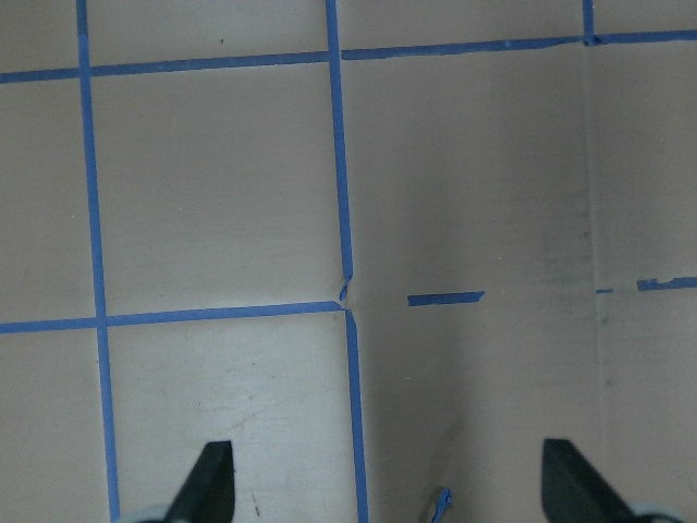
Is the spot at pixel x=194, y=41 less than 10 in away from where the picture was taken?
No
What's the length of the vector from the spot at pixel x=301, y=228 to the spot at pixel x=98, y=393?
10.1 in
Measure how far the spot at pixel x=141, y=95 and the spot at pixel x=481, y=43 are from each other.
13.2 in
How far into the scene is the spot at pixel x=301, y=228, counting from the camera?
19.3 in
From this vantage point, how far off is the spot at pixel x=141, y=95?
19.2 in
